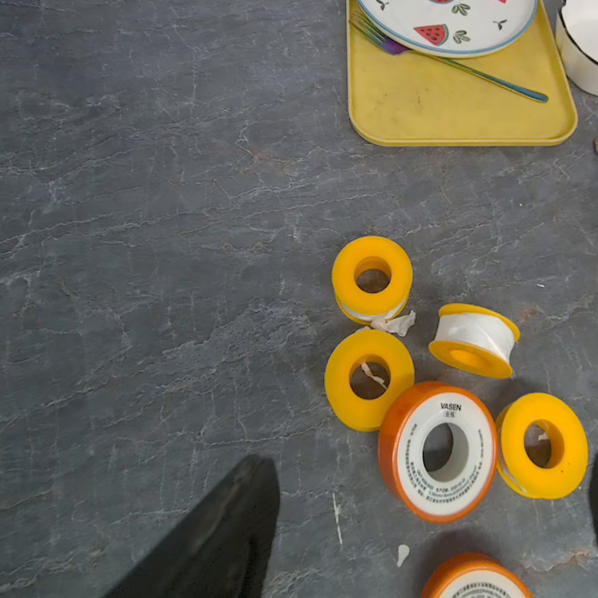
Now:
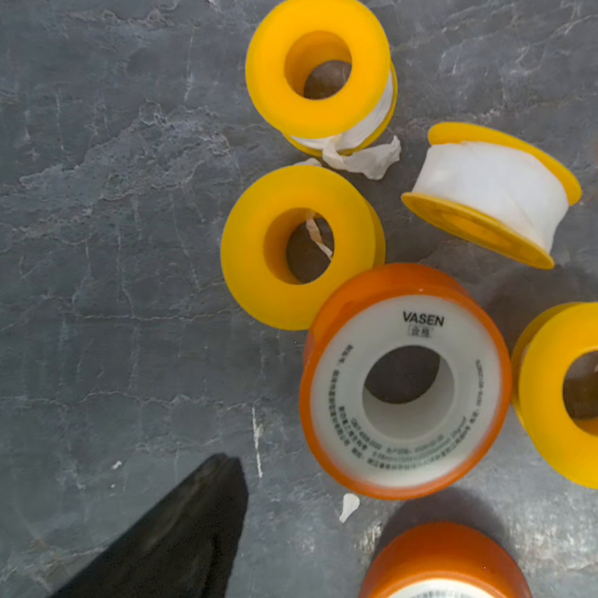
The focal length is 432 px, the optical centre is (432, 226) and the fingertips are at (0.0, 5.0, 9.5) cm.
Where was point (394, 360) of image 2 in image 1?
[434, 435]
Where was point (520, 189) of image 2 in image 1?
[494, 334]
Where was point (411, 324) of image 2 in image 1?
[445, 410]
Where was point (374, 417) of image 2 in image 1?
[428, 469]
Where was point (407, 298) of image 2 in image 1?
[442, 395]
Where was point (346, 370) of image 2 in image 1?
[414, 439]
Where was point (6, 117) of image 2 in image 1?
[153, 312]
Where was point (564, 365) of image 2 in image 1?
[523, 430]
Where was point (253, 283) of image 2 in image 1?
[344, 401]
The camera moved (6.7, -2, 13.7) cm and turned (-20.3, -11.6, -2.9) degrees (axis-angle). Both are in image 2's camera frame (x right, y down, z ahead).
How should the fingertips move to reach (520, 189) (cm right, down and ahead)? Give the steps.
In image 1: (494, 334)
Lens distortion: small
Without the rotation = (494, 334) rotated by (20.3, 11.6, 2.9) degrees = (583, 185)
Parallax in x = 583 - 520 = 63 px
Pixels from centre = 583 - 432 = 151 px
Depth = (focal length * move right - pixels from centre * move ahead) / parallax = (432 * 6.7 - 151 * 13.7) / 63 = (2894.4 - 2068.7) / 63 = 825.7 / 63 = 13.1 cm
Right of the camera = (x - centre x) * depth / focal length = (520 - 432) * 13.1 / 432 = 2.7 cm
Down from the camera = (y - centre y) * depth / focal length = (189 - 226) * 13.1 / 432 = -1.1 cm
From the fingertips = (right, down, depth) - fingertips = (2.7, -1.1, 13.1) - (0.0, 5.0, 9.5) = (2.7, -6.1, 3.6) cm
If I closed now, would that point be between the fingertips? no
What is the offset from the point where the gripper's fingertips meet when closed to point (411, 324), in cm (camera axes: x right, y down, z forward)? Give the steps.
In image 1: (445, 410)
Lens distortion: small
Without the rotation = (445, 410) rotated by (20.3, 11.6, 2.9) degrees = (525, 251)
Parallax in x = 525 - 411 = 114 px
Pixels from centre = 525 - 432 = 93 px
Depth = (focal length * move right - pixels from centre * move ahead) / parallax = (432 * 6.7 - 93 * 13.7) / 114 = (2894.4 - 1274.1) / 114 = 1620.3 / 114 = 14.2 cm
Right of the camera: about -0.7 cm
Down from the camera: about 3.0 cm
From the fingertips = (right, down, depth) - fingertips = (-0.7, 3.0, 14.2) - (0.0, 5.0, 9.5) = (-0.7, -2.0, 4.7) cm
If I closed now, would that point be between the fingertips? no
